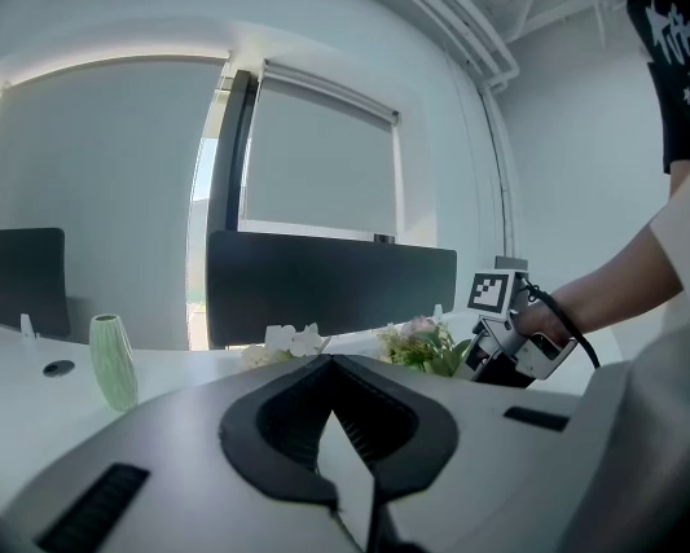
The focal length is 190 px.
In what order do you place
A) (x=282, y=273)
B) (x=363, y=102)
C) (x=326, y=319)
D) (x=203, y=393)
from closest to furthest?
(x=203, y=393)
(x=282, y=273)
(x=326, y=319)
(x=363, y=102)

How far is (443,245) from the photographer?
79.3cm

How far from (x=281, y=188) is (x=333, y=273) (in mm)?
384

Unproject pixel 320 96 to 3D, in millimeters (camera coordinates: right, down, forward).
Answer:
(-91, -769, 636)

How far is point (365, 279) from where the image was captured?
1.620 feet

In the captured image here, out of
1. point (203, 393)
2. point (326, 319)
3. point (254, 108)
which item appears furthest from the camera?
point (254, 108)

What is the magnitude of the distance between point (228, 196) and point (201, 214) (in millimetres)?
112

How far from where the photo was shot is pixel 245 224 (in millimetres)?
594

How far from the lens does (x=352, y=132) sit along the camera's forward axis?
0.734 metres

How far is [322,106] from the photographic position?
0.649 metres

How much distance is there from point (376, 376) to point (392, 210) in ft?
2.932

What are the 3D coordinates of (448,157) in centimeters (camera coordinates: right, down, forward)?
(52.5, -57.8, 81.6)

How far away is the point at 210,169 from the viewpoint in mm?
515

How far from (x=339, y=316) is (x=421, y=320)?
0.649ft

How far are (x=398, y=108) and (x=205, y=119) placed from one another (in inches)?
35.51

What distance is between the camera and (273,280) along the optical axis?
384 millimetres

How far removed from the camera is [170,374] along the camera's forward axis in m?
0.241

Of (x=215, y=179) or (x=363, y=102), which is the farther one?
(x=363, y=102)

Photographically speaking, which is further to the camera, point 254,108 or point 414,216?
point 414,216

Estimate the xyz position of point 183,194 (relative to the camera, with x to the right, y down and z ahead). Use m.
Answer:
(-0.451, -0.224, 0.413)

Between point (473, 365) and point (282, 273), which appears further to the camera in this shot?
point (282, 273)

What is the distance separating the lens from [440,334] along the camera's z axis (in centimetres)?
32.4

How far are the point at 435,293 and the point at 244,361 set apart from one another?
61.0 centimetres
